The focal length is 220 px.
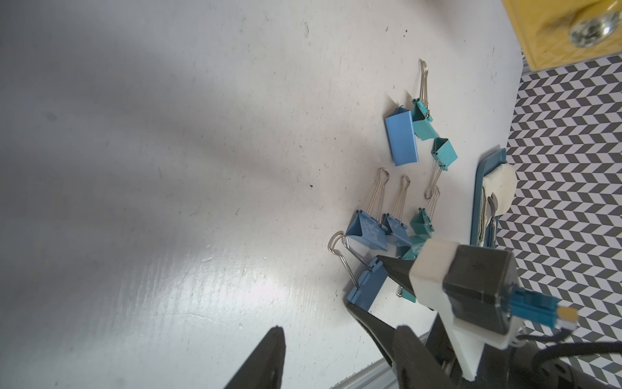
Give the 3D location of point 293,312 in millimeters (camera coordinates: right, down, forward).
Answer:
(-29, 79, 178)

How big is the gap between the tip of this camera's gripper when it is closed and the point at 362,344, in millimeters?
194

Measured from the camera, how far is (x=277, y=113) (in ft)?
0.472

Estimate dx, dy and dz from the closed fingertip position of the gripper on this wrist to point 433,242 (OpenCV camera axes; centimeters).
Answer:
(6.4, -3.1, 3.7)

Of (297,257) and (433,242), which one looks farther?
(297,257)

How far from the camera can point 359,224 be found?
21.3 centimetres

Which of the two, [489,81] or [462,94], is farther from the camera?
[489,81]

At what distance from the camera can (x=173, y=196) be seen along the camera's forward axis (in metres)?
0.112

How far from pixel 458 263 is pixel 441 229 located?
296mm

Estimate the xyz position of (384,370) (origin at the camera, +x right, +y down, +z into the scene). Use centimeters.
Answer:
(7.7, 21.1, 30.4)

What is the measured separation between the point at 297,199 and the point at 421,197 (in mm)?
214

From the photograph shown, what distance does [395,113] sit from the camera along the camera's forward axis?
0.746 ft

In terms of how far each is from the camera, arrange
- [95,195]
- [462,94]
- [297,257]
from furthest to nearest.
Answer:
[462,94], [297,257], [95,195]

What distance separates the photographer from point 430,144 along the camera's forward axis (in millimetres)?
305

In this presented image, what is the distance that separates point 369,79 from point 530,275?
2.555 ft

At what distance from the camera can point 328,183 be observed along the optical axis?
18.4 centimetres

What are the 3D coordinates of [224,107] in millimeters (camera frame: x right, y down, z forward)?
(-58, -53, 121)

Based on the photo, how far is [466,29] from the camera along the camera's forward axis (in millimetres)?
333

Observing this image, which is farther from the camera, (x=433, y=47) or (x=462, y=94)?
(x=462, y=94)

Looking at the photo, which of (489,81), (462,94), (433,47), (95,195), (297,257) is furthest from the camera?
(489,81)

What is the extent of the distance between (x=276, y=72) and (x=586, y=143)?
876 mm

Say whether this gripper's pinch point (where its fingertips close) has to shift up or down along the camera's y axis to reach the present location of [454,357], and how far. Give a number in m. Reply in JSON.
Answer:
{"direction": "down", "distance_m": 0.048}

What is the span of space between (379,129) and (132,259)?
0.212 metres

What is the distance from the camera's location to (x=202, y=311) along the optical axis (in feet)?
0.424

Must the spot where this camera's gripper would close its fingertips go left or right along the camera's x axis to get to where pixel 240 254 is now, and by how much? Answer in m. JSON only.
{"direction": "left", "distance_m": 0.057}

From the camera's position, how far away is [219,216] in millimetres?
128

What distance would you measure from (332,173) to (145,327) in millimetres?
149
